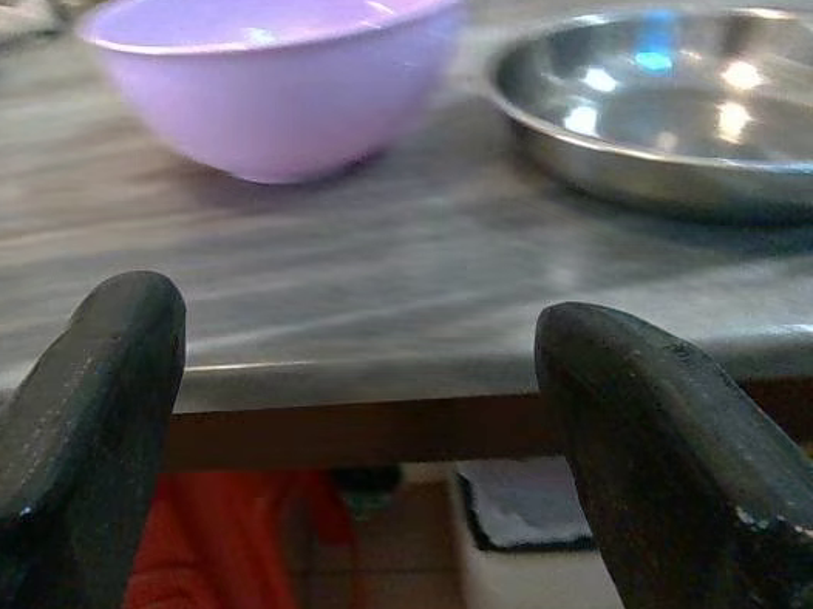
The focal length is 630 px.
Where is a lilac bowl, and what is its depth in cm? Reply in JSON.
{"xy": [278, 59], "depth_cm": 18.7}
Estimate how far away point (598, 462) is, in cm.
8.2
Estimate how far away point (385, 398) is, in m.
0.173
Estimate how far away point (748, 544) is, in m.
0.056
